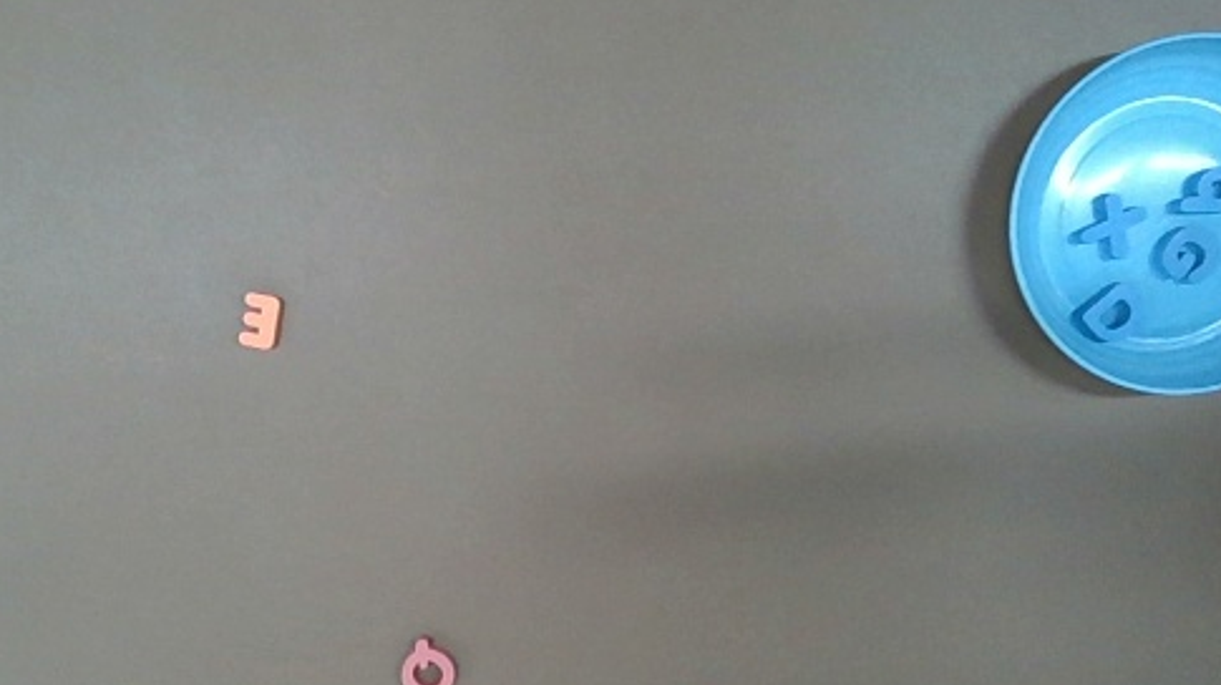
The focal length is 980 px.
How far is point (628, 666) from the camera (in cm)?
60.2
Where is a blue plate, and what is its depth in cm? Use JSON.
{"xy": [1083, 149], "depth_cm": 55.0}
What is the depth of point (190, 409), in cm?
59.1
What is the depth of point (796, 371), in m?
0.577
